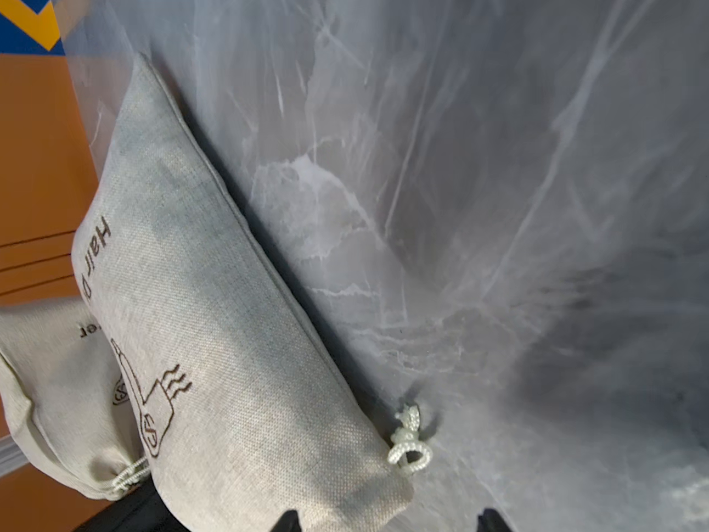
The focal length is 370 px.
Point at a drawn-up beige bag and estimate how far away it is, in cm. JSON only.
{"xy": [55, 365], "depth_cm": 37.8}
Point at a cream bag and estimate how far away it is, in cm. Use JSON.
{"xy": [259, 436], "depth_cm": 14.8}
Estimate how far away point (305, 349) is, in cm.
15.9
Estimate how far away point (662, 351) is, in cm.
7.8
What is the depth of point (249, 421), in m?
0.149
